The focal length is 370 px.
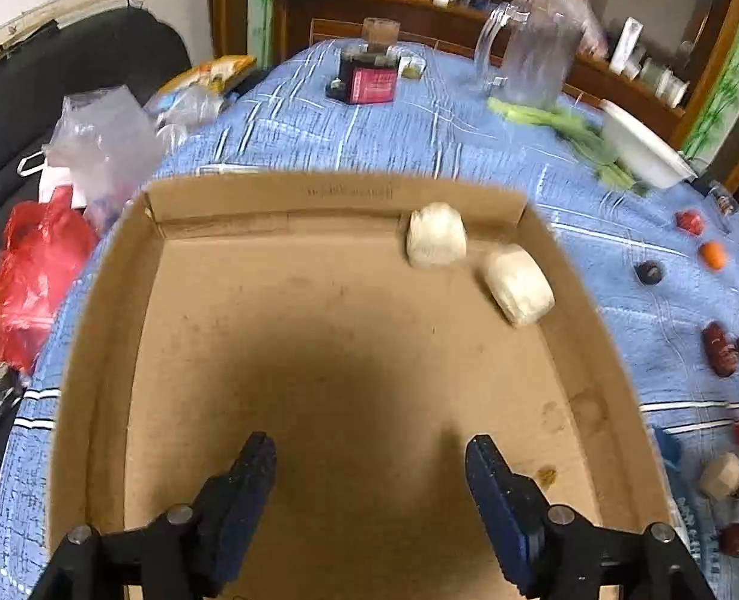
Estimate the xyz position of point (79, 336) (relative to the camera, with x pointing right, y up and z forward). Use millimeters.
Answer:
(-107, -10, 104)

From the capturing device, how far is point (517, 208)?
191 mm

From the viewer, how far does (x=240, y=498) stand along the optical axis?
0.252ft

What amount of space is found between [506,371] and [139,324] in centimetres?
17.0

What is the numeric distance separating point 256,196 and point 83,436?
135 mm

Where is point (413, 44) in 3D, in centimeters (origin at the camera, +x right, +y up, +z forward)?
(7.0, 42.9, 50.6)

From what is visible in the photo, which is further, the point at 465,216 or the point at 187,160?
the point at 187,160

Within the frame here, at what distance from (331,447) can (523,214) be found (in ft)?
0.52

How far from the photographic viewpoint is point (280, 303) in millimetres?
163

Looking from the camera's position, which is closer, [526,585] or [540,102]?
[526,585]

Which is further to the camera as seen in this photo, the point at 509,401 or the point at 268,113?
the point at 268,113

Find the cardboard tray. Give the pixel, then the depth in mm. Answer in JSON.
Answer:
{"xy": [91, 361], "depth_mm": 109}

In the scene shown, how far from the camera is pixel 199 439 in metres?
0.12

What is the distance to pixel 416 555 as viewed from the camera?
104 mm

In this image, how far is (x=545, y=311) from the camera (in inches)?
6.77

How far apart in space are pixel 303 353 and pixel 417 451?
0.06m

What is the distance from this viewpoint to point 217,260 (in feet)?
0.58

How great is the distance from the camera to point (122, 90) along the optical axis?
1.628 ft
